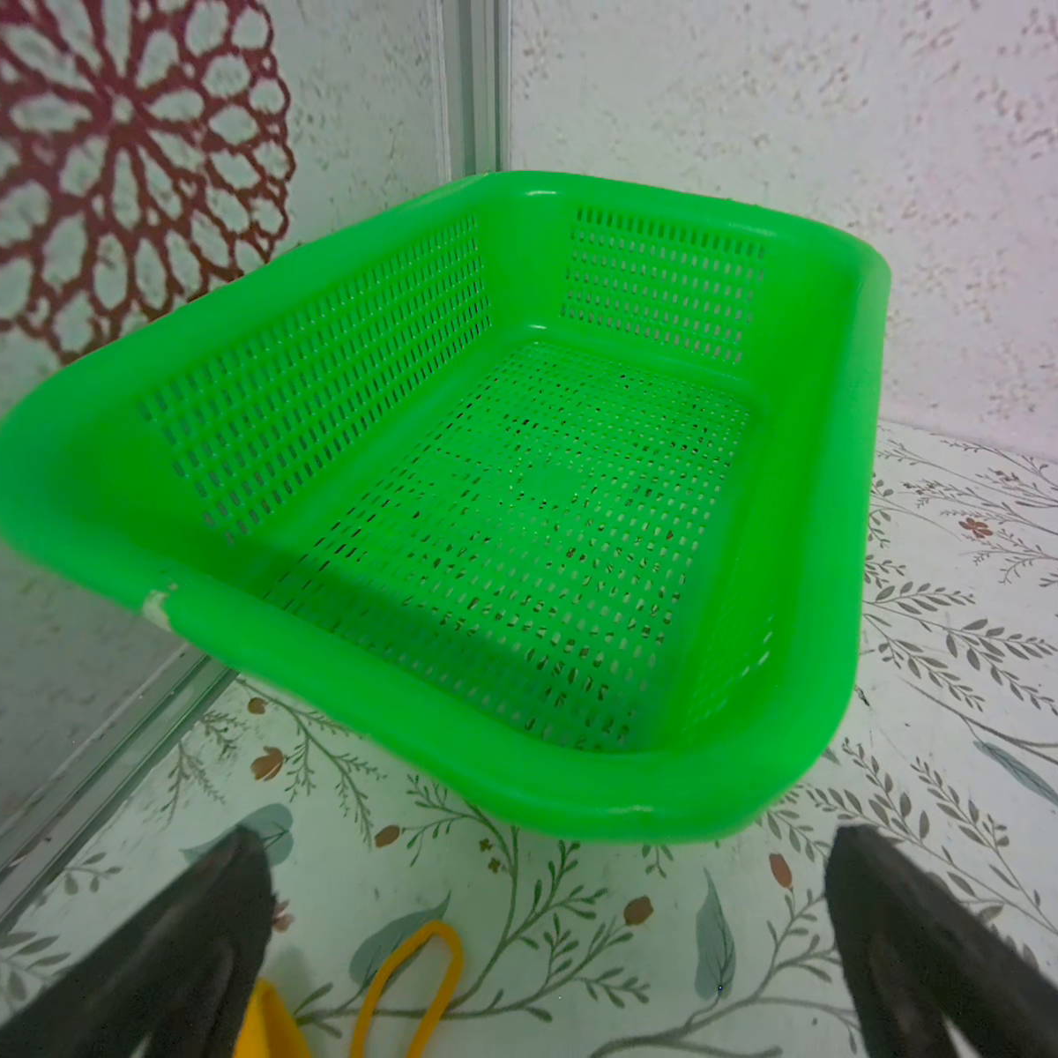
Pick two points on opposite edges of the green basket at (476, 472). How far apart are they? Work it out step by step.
Actual size ≈ 25.9 cm
Edge pixels: (7, 417), (864, 552)
Size in pixels = √((864 - 7)² + (552 - 417)²) = 868 px
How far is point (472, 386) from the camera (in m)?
0.373
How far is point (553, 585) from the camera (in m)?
0.274
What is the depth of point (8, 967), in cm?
16.9
